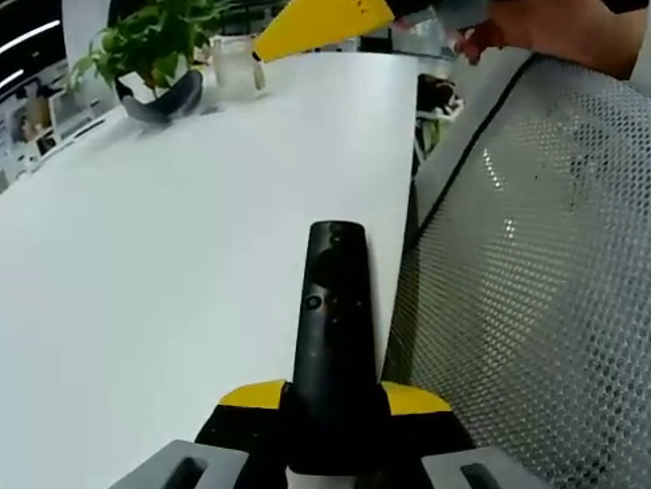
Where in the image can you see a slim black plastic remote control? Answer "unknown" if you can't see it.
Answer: (x=334, y=339)
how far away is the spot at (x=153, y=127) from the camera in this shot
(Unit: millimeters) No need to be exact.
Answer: 455 mm
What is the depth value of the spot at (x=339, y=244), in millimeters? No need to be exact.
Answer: 151 mm
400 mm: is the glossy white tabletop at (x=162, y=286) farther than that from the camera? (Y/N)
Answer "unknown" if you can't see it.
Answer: N
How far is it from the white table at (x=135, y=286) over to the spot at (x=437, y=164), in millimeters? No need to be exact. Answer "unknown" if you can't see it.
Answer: 263 mm
